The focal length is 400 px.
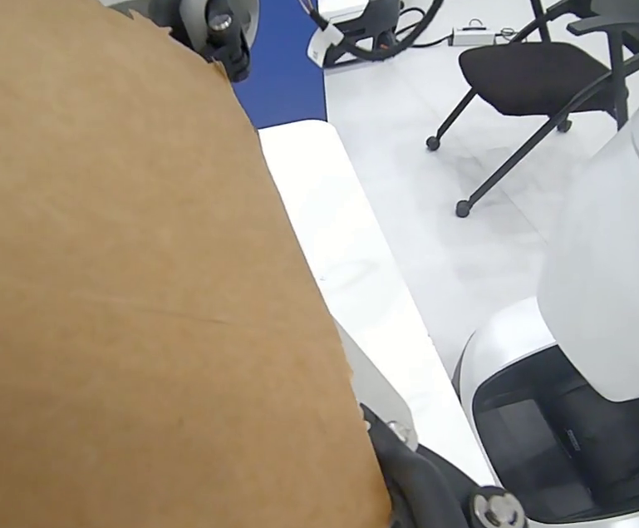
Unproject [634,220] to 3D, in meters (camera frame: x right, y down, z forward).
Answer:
(0.216, -0.030, 0.277)

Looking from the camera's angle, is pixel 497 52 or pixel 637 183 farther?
pixel 497 52

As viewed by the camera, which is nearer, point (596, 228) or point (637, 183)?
point (637, 183)

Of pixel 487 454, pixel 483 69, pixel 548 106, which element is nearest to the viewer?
pixel 487 454

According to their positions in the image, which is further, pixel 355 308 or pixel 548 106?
pixel 548 106

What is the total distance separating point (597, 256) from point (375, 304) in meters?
0.210

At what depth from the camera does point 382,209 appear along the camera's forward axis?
158.4 centimetres

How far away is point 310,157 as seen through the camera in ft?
2.142

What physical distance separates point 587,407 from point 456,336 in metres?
0.467

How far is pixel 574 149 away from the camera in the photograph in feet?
5.802

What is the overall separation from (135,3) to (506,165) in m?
1.440

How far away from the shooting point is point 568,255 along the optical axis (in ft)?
1.134

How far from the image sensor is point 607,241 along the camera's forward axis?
0.982 feet

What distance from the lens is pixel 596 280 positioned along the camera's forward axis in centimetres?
31.5

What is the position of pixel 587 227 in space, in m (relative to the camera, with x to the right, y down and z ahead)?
(0.209, -0.029, 0.319)

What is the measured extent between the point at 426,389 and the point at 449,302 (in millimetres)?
942

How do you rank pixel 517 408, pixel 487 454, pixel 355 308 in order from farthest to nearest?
pixel 517 408 > pixel 487 454 > pixel 355 308

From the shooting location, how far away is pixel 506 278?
51.56 inches

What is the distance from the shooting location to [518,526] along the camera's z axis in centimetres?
6.6

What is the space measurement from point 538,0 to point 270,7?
94.7 centimetres

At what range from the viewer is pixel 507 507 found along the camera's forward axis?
0.069 m

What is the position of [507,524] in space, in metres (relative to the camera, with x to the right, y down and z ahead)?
(0.034, 0.046, 0.066)

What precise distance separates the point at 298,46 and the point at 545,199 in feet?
3.469
